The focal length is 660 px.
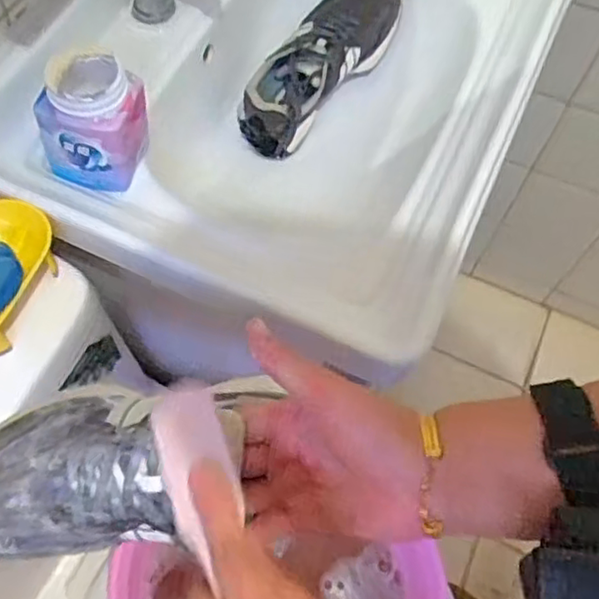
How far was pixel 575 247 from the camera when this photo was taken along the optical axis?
4.262ft

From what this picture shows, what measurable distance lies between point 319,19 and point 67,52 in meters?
0.31

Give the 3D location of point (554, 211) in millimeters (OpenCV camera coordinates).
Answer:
(452, -160, 1234)

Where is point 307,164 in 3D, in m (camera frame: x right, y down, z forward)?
(0.009, -0.171, 0.832)

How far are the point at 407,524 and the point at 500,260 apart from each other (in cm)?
111.1

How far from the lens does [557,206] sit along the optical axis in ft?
4.01

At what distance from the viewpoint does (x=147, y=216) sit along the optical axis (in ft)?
2.10

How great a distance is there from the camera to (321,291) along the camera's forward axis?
617mm

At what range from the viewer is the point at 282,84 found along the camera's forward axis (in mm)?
809

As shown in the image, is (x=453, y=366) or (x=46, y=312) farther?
(x=453, y=366)

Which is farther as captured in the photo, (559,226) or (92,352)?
(559,226)

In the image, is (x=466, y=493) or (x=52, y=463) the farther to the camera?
(x=52, y=463)

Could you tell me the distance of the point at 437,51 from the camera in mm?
854

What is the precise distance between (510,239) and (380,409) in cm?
105.5

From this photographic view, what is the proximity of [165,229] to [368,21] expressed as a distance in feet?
1.34

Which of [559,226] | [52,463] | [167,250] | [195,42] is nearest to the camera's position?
[52,463]

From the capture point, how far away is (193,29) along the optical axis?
0.79 meters

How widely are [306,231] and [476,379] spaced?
0.83 meters

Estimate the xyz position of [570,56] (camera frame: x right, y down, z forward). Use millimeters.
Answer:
(372, -338, 948)

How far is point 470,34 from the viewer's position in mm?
837

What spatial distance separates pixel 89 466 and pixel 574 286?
1.21 meters

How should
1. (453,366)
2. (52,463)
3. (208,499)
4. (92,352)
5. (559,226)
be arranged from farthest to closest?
(453,366) > (559,226) > (92,352) > (52,463) > (208,499)

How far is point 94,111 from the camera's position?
1.887ft
